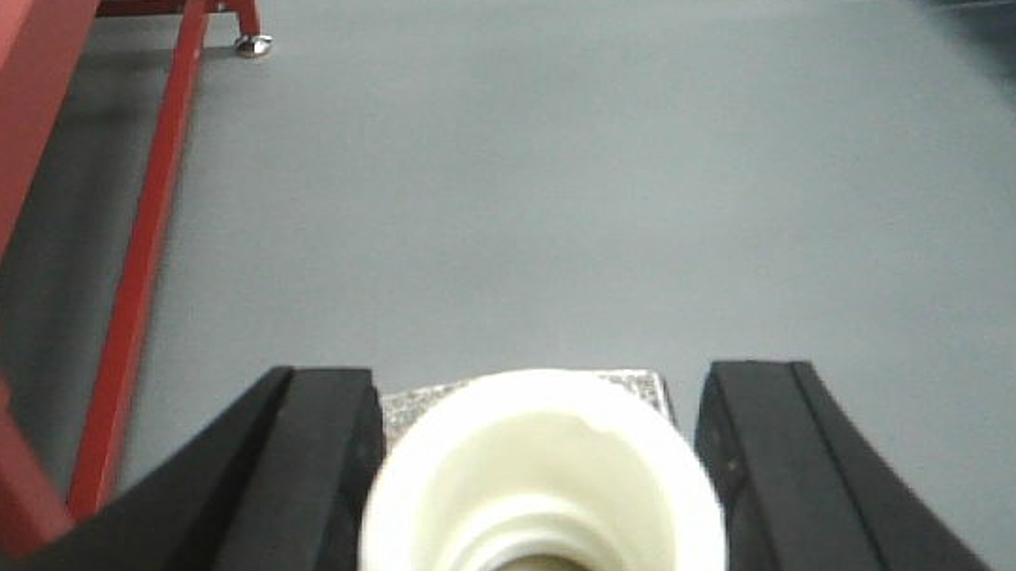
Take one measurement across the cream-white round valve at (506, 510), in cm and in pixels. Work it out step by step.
Actual span ≈ 4.2 cm
Edges: (366, 510), (721, 510)
Span in pixels = 721 - 366 = 355 px
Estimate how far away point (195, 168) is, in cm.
171.2
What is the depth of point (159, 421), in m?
1.323
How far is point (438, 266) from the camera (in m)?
1.569
